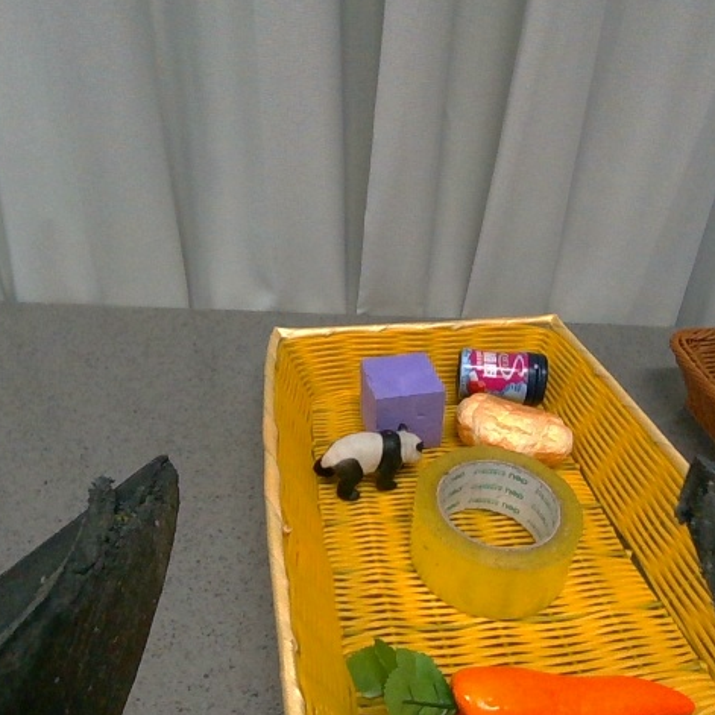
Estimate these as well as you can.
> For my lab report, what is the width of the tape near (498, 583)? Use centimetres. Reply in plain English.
Around 10.3 cm, I'd say.
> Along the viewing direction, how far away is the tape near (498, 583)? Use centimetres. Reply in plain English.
Maybe 36.9 cm.
